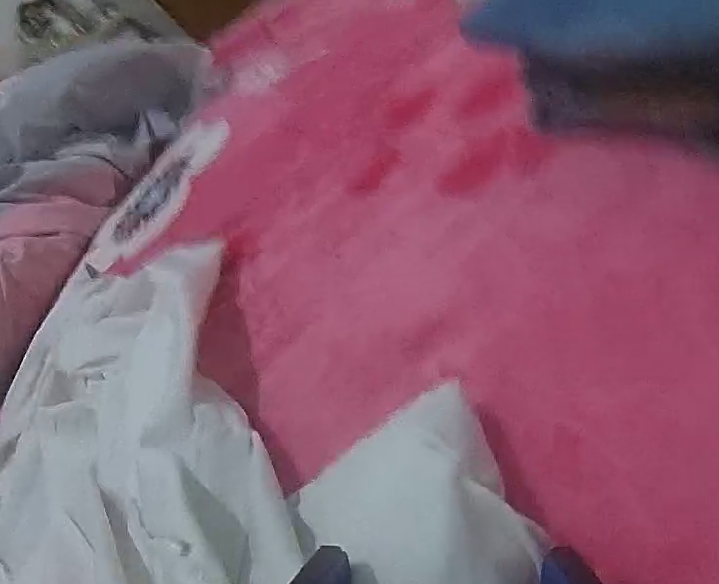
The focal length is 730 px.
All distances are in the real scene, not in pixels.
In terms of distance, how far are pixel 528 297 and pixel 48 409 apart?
0.39 m

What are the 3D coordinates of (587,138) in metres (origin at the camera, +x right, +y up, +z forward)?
(0.092, 0.066, 0.289)

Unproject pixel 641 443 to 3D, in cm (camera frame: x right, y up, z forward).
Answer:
(7.3, -3.8, 17.7)

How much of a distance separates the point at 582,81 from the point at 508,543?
18.9 centimetres

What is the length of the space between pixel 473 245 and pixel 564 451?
12.0 cm

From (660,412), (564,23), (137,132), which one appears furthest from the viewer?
(137,132)

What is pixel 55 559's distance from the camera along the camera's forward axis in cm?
36.4

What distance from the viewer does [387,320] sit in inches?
11.77

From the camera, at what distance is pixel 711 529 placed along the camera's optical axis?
14.8 centimetres

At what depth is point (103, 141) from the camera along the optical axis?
2.740 feet

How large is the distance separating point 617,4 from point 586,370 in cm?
13.0

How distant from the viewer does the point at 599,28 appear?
0.743 ft

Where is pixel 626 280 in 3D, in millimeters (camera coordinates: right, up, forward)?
(84, 5, 221)

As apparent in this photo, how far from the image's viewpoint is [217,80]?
93.3 cm

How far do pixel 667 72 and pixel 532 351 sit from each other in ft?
0.34

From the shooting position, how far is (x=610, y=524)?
166 mm

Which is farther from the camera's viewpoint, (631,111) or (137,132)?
(137,132)

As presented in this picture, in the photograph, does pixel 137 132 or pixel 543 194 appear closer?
pixel 543 194

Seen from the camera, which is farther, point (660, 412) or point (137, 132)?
point (137, 132)

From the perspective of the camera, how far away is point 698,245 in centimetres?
21.0

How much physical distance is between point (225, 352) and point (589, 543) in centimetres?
25.2

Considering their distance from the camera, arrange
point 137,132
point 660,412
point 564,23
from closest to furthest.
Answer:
point 660,412 → point 564,23 → point 137,132

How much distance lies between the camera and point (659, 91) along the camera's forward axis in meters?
0.23
